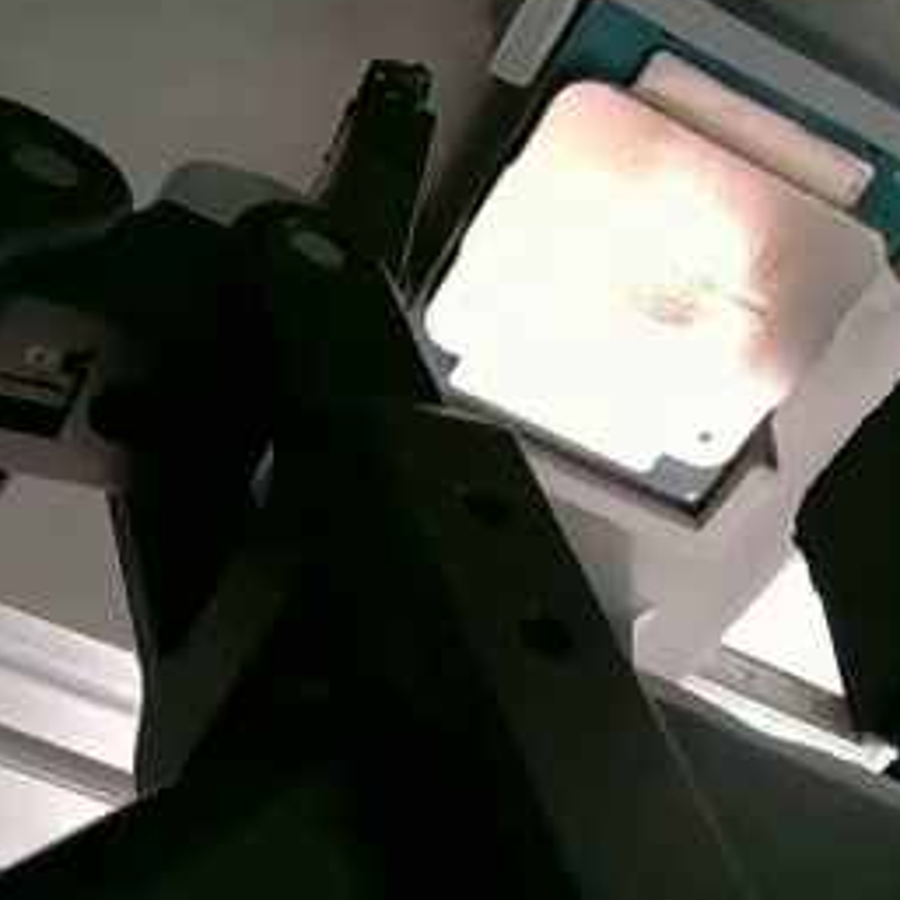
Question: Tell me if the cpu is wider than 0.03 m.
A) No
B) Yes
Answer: B)

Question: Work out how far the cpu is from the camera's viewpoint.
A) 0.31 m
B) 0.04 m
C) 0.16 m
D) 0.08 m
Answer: C)

